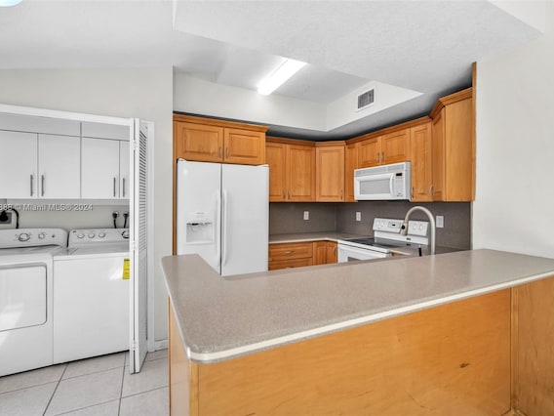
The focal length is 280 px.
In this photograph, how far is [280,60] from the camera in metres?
2.45

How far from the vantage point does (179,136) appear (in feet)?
9.02

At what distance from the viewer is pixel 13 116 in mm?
2343

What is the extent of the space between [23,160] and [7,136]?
221 mm

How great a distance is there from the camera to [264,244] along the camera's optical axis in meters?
2.95

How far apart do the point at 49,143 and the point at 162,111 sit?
1011mm

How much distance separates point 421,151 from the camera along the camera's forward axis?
277 cm

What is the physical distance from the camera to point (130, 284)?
7.02 ft

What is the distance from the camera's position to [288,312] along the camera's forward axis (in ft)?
2.32

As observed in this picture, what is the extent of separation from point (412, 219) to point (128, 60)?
327cm

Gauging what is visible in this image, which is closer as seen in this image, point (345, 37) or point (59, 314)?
point (345, 37)

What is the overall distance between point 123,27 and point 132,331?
2.16m

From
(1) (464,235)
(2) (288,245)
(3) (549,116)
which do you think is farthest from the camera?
(2) (288,245)

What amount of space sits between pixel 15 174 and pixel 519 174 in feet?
11.9

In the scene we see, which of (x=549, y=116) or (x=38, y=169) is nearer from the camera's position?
(x=549, y=116)

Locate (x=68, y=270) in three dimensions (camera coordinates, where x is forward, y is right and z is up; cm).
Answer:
(227, -168, -50)

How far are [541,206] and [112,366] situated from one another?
3093 millimetres

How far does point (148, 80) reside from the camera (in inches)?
99.5

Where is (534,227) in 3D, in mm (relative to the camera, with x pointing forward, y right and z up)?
(1462, 1360, -99)

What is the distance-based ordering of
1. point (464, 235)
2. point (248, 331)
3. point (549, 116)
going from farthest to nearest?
point (464, 235)
point (549, 116)
point (248, 331)

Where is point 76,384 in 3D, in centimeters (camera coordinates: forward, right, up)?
(204, -145, -127)

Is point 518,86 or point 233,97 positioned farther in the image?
point 233,97

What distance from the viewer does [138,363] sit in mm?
2178
